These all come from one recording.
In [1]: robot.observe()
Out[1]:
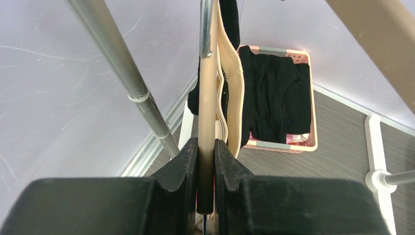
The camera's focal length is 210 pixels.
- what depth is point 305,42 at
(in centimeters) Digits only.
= 58.1
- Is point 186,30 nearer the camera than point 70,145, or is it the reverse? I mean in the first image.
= point 70,145
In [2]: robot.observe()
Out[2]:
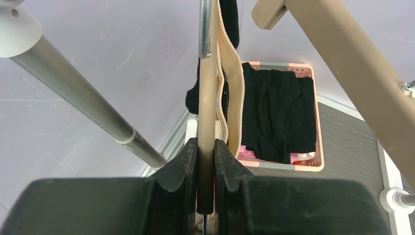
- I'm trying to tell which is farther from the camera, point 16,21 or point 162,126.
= point 162,126
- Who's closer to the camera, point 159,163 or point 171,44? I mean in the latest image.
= point 159,163
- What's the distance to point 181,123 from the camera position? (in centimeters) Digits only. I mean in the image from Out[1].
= 61.2
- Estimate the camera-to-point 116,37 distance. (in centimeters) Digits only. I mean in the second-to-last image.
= 14.5
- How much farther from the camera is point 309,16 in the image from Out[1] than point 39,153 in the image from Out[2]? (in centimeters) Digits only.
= 22.0
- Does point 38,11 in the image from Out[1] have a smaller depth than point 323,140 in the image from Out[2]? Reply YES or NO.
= YES
